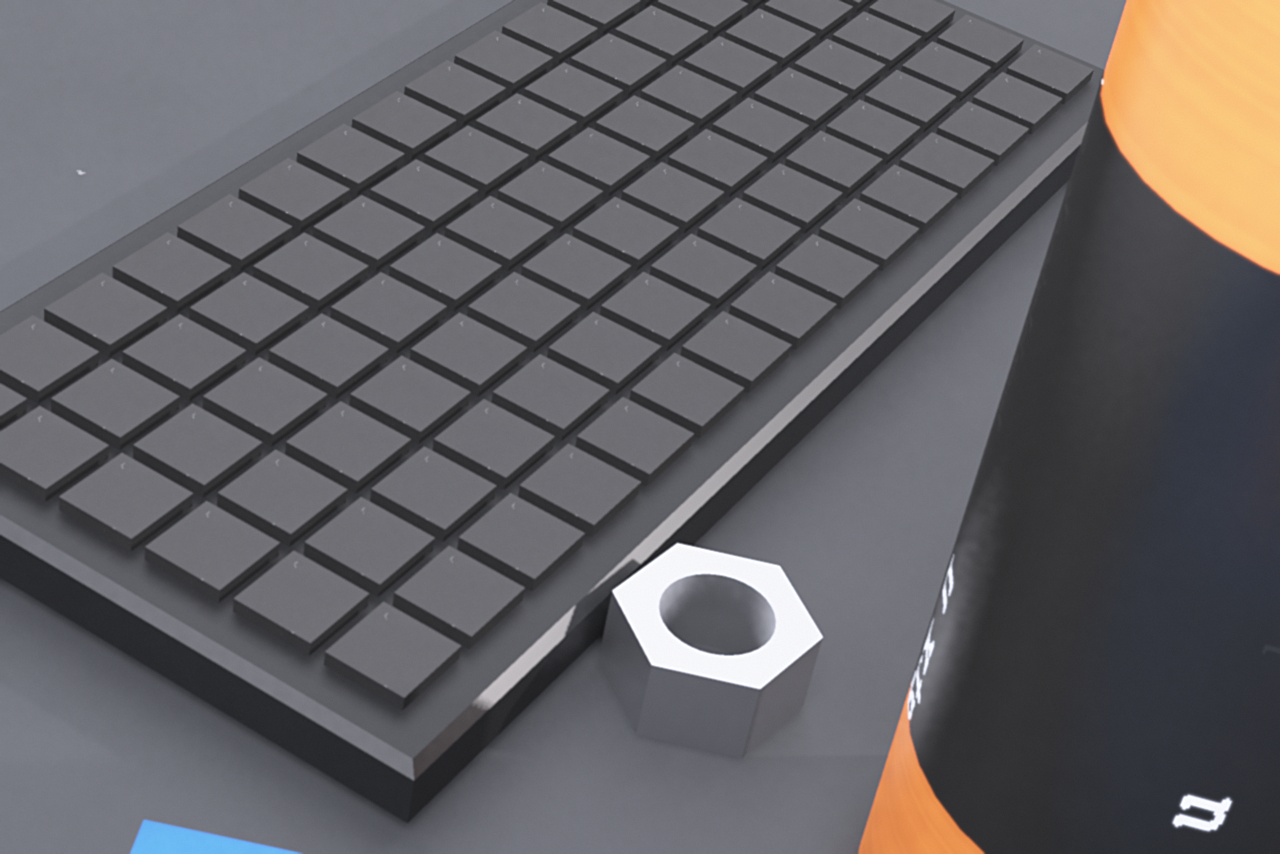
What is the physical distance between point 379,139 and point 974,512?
21.6cm

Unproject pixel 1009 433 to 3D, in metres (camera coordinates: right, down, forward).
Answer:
(0.051, 0.001, 0.347)

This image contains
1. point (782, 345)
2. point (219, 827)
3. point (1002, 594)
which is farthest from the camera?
point (782, 345)

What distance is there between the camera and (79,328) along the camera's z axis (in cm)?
46.8

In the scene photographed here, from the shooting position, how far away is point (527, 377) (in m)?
0.478

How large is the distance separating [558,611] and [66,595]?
8.3 centimetres

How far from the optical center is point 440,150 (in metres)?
0.534

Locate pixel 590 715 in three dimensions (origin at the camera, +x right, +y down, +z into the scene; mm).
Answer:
(-9, 50, 434)

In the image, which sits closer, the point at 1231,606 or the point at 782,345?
the point at 1231,606

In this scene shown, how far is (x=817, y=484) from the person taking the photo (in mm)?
494

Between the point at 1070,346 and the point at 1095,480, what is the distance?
18mm

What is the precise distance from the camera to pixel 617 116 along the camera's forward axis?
556 millimetres

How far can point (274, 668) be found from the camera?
0.411m

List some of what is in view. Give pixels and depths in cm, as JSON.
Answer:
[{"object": "nut", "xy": [722, 619], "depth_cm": 44.8}]

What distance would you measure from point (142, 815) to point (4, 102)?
0.691 feet

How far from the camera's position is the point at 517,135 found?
1.784 feet

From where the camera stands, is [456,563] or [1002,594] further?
[456,563]

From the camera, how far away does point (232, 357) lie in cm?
46.8
